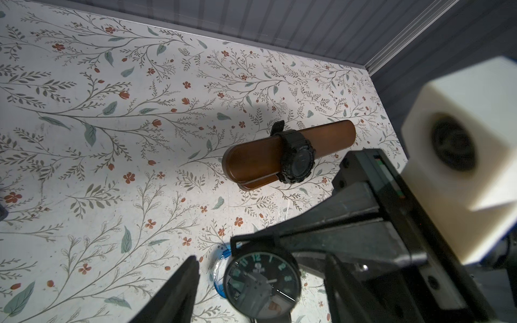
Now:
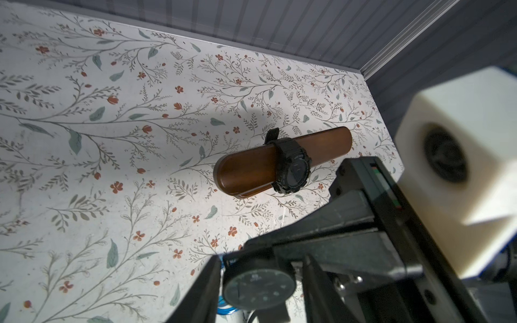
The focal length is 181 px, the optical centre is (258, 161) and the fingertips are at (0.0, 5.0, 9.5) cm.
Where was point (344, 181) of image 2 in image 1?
[348, 173]
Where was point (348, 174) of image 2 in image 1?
[352, 166]
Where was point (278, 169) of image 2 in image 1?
[284, 159]
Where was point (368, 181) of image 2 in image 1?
[372, 173]
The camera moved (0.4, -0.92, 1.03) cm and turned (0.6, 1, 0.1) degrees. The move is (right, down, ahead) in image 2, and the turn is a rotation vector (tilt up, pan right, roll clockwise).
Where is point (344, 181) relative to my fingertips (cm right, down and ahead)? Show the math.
Same point in image 1: (348, 173)
Lens distortion: small
Without the rotation = (348, 173) rotated by (-0.6, -1, -0.1) degrees = (344, 175)
Parallax in y = 175 - 181 = -6 px, too small to triangulate
Depth by eye ≈ 13.1 cm
Right of the camera = (x - centre x) * depth / focal length = (344 - 258) * 13.1 / 181 = 6.2 cm
Down from the camera = (y - centre y) * depth / focal length = (181 - 161) * 13.1 / 181 = 1.4 cm
From the fingertips = (right, down, depth) - fingertips = (6.2, 1.4, 13.1) - (0.0, 5.0, 9.5) = (6.2, -3.6, 3.6) cm
Between the fingers? no
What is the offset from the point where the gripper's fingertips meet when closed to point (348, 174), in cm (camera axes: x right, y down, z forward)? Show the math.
Same point in image 1: (352, 166)
Lens distortion: small
Without the rotation = (352, 166) rotated by (-0.6, -1, -0.1) degrees = (348, 168)
Parallax in y = 168 - 174 = -6 px, too small to triangulate
Depth by eye ≈ 12.6 cm
Right of the camera = (x - centre x) * depth / focal length = (348 - 258) * 12.6 / 181 = 6.3 cm
Down from the camera = (y - centre y) * depth / focal length = (174 - 161) * 12.6 / 181 = 0.9 cm
From the fingertips = (right, down, depth) - fingertips = (6.3, 0.9, 12.6) - (0.0, 5.0, 9.5) = (6.3, -4.1, 3.1) cm
Between the fingers? no
